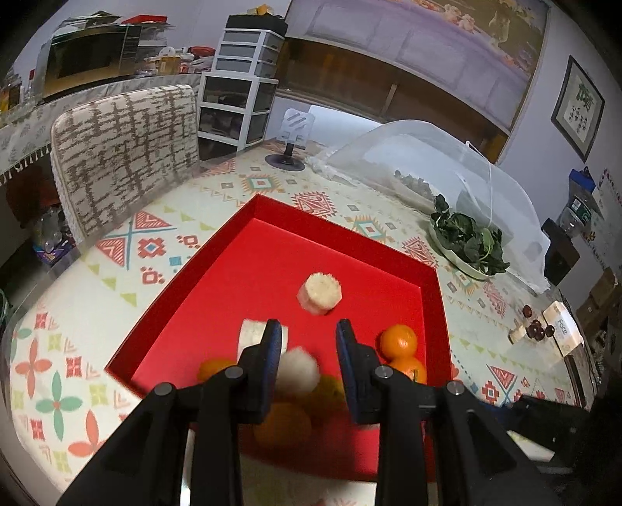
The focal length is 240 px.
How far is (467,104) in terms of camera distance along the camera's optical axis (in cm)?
91.9

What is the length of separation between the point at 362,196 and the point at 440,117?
1.266m

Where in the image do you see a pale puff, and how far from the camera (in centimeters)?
[297, 372], 12.7 centimeters

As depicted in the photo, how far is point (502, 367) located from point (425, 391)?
0.287 metres

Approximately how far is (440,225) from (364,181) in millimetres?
176

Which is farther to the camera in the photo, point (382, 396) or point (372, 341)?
point (372, 341)

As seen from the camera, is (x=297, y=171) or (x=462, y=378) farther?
(x=297, y=171)

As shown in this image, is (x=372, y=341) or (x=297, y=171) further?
(x=297, y=171)

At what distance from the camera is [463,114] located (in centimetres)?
104.7

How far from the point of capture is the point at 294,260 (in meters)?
0.249

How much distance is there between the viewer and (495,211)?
0.474 meters

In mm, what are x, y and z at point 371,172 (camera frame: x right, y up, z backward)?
(130, 190, -459)

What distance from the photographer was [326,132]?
822 mm

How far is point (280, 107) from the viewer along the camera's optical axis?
129.0 cm

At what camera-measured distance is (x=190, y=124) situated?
1.589 feet

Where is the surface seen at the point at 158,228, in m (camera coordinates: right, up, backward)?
(-0.169, 0.040, -0.227)

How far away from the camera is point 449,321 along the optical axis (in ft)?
0.846

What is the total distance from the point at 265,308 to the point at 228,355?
0.175ft
